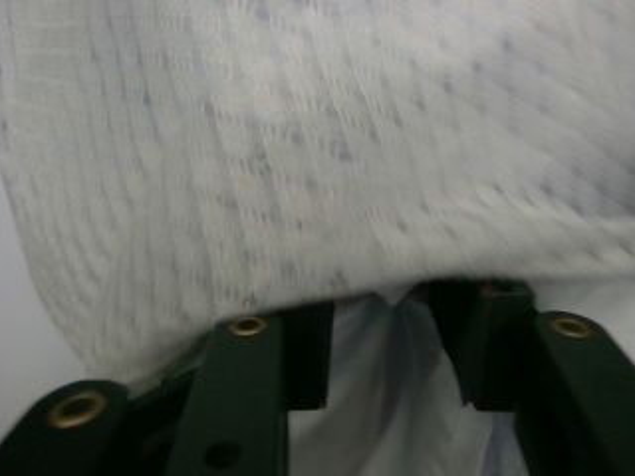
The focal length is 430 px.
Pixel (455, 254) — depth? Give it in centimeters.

Close to 8.4 cm.

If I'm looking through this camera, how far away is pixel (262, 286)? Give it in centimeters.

It's roughly 9.2 cm from the lens.

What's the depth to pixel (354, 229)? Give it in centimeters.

I'd estimate 9.1 cm.

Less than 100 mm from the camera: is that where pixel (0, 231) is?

No

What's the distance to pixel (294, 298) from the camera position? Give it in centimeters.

The camera is 9.0 cm from pixel (294, 298).

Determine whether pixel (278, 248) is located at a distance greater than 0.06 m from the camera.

Yes

